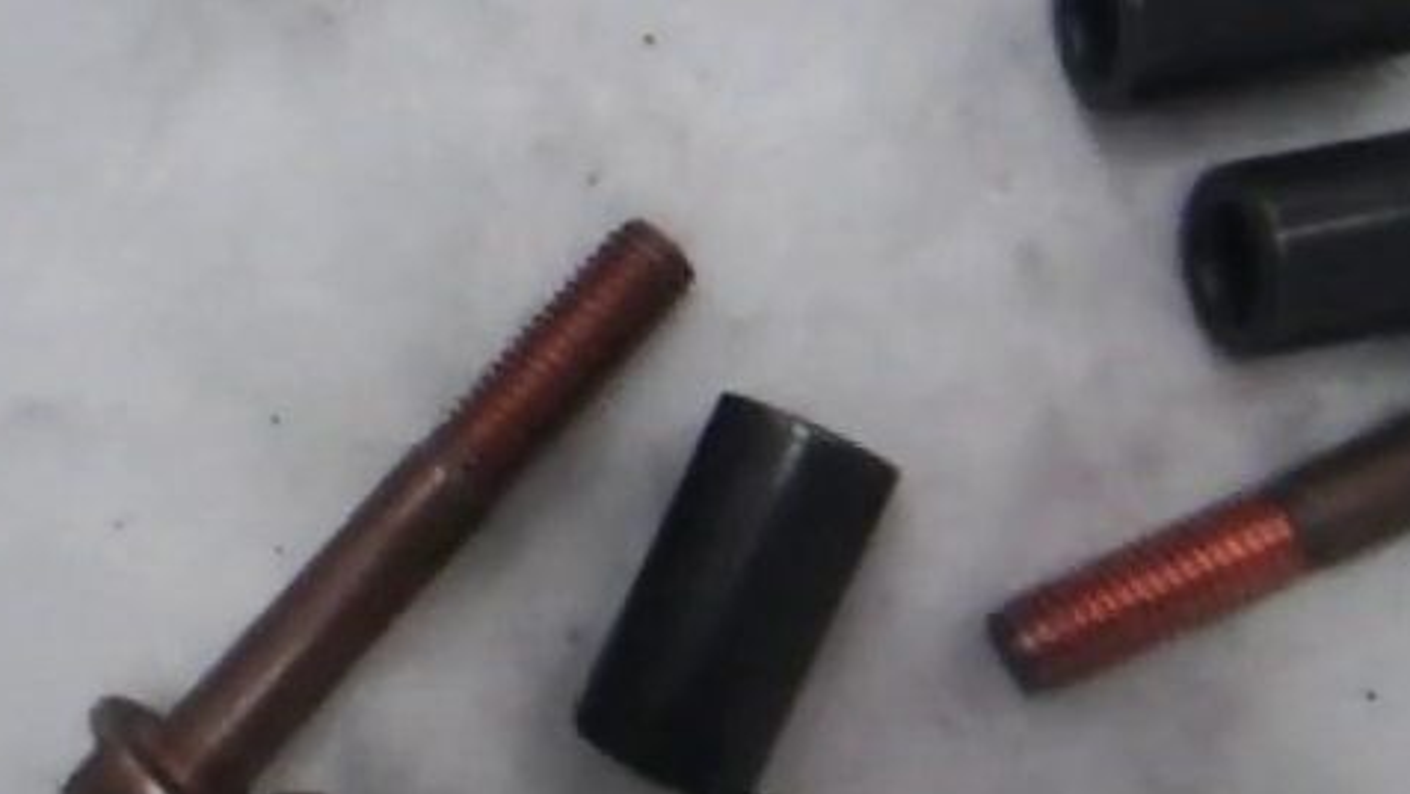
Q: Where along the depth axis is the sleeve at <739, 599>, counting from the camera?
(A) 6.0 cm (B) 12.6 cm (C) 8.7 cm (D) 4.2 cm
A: B
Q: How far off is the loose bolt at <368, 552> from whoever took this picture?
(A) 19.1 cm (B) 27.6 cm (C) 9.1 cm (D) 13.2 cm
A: D
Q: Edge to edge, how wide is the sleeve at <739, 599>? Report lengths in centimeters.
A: 1.7 cm.
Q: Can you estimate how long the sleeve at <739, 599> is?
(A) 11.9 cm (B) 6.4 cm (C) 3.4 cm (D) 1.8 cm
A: C
